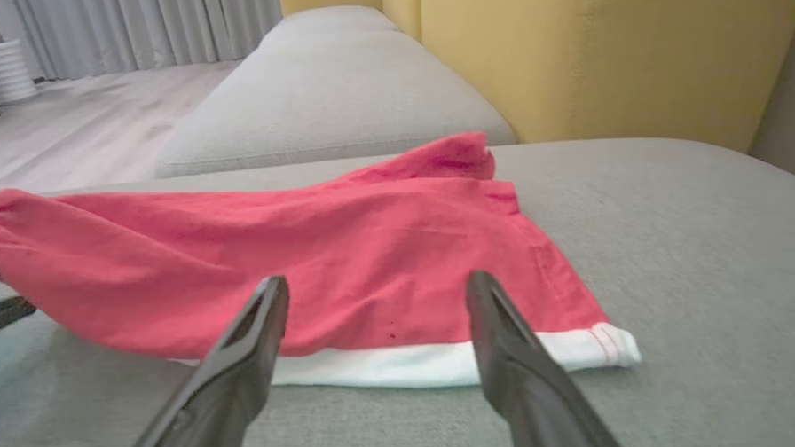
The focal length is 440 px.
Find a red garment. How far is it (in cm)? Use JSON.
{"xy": [139, 265], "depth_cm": 20.5}
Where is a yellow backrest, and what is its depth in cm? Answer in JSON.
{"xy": [612, 3], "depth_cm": 50.4}
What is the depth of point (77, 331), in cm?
18.9
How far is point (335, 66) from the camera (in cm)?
93.4
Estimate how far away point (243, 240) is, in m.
0.231
